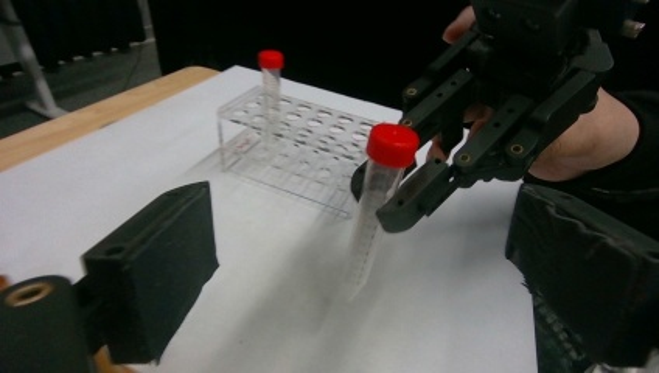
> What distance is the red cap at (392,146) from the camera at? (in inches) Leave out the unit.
5.4
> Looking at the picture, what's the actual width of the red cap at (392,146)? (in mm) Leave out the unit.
20
